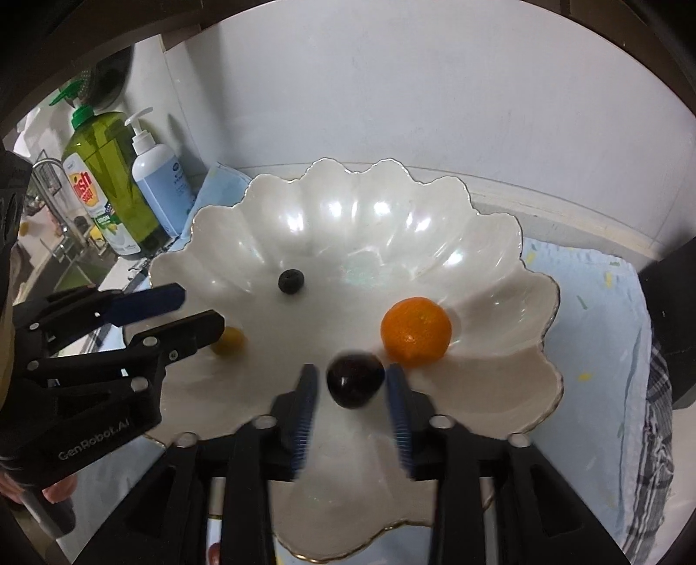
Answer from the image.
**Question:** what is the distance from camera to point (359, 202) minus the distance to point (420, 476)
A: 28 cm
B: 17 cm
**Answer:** B: 17 cm

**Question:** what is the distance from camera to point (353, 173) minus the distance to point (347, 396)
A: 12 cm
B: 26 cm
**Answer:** A: 12 cm

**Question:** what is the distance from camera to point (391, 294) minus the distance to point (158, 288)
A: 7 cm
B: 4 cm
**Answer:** A: 7 cm

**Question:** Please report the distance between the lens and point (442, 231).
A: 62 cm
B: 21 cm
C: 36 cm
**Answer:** B: 21 cm

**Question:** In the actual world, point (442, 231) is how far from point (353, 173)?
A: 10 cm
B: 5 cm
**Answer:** A: 10 cm

